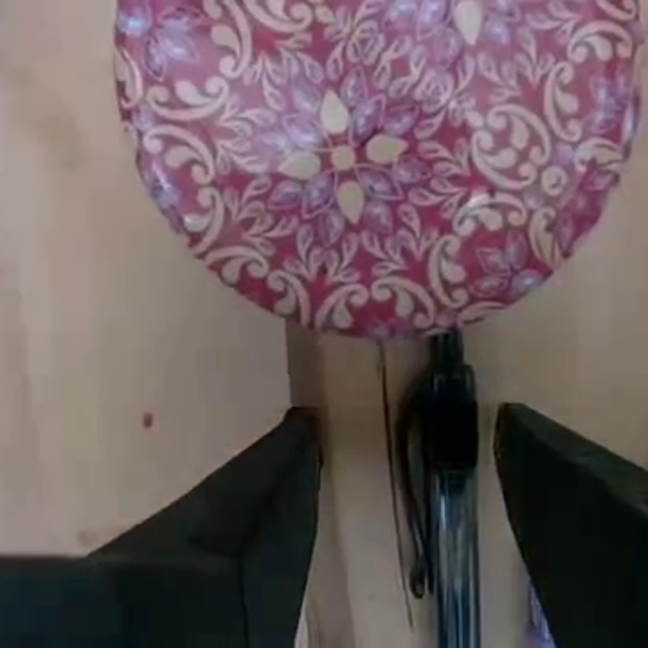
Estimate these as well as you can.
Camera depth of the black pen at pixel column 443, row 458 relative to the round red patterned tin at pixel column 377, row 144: farther.
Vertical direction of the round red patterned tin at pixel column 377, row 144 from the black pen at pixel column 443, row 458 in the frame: up
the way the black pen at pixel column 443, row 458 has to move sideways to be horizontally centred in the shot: left.
